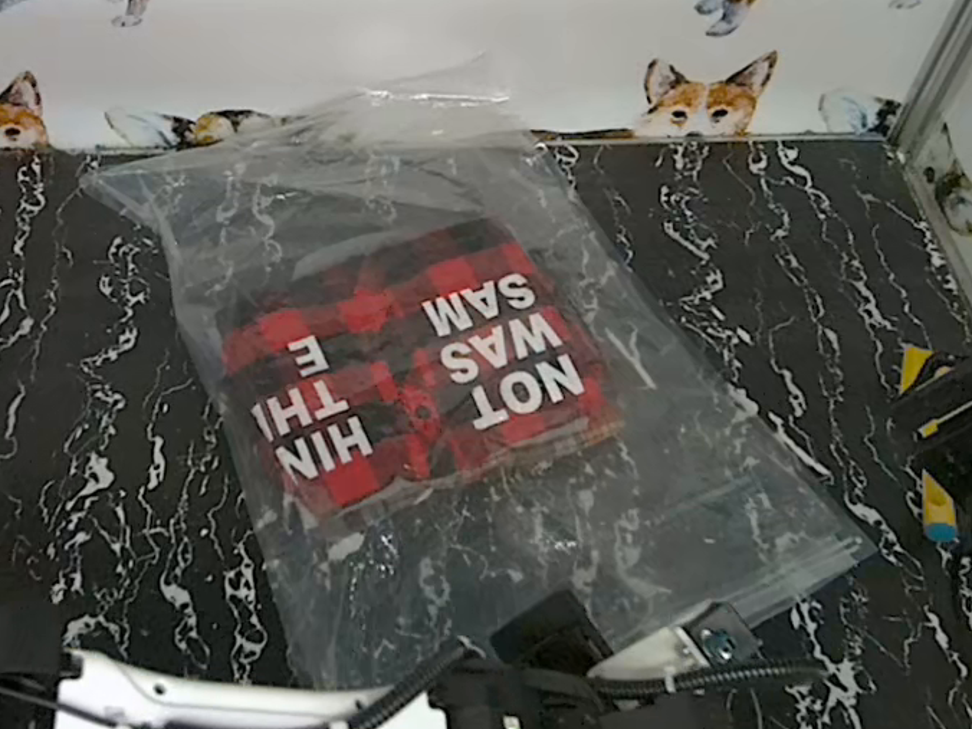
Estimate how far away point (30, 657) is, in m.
0.434
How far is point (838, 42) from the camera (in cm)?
117.9
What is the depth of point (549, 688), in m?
0.541
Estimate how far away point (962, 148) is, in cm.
120.2
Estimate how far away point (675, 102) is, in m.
1.250
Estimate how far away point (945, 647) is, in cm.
87.6
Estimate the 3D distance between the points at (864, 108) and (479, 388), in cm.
66.0
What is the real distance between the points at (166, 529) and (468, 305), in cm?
33.4
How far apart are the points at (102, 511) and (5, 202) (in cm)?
41.1
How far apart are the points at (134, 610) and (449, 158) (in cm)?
60.0
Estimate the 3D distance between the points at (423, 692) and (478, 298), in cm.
51.1
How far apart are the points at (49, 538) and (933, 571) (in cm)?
76.3
